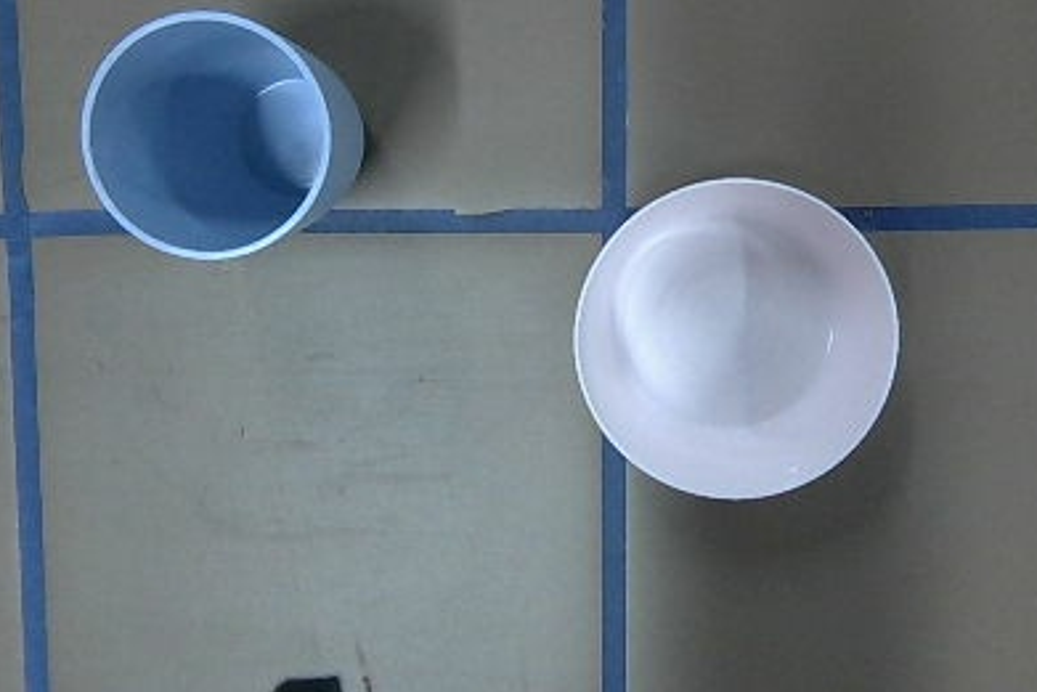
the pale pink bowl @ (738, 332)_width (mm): 120
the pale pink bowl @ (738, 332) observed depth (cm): 49.1
